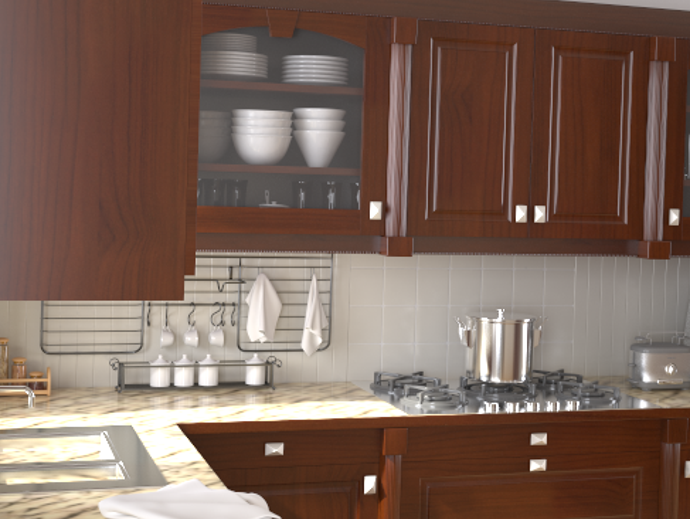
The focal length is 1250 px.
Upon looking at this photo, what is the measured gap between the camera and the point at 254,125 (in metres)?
3.51

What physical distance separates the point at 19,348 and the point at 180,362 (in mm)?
485

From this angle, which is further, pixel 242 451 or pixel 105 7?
pixel 242 451

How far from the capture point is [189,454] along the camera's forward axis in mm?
2970

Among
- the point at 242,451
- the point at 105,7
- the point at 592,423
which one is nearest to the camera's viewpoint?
the point at 105,7

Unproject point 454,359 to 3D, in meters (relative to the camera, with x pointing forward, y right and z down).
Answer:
(4.22, 0.37, 0.34)

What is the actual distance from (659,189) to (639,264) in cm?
60

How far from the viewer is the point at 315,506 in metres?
3.51

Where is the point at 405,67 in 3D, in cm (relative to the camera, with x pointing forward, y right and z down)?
(359, 18, -55)

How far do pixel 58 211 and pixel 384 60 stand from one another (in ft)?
5.66

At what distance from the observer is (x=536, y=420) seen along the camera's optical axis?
143 inches

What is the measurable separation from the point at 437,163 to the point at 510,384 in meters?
0.83

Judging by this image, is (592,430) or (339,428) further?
(592,430)

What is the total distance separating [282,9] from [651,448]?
5.62ft

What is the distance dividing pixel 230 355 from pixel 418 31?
1.19 meters

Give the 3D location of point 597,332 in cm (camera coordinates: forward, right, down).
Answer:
(437, 88, 25)

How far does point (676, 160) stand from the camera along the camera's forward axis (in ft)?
12.8

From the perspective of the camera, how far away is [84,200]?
6.78 feet

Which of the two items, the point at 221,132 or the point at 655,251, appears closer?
the point at 221,132

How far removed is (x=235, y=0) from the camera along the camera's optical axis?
348 centimetres

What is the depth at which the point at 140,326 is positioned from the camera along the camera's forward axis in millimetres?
3917

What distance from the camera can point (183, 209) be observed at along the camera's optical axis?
211 cm

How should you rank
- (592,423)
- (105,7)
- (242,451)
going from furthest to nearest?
(592,423) > (242,451) > (105,7)
